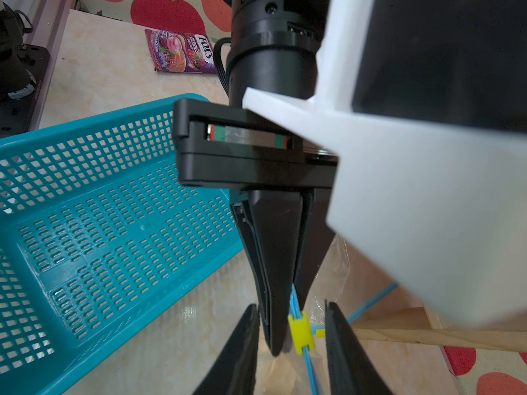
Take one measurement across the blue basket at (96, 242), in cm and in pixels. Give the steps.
Physical size ≈ 26.9 cm
Edges: (58, 125), (114, 350)
Apparent size = sqrt((114 - 58)^2 + (350 - 125)^2) = 232 px
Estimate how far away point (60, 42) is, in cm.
46.4
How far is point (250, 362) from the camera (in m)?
0.08
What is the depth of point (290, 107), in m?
0.06
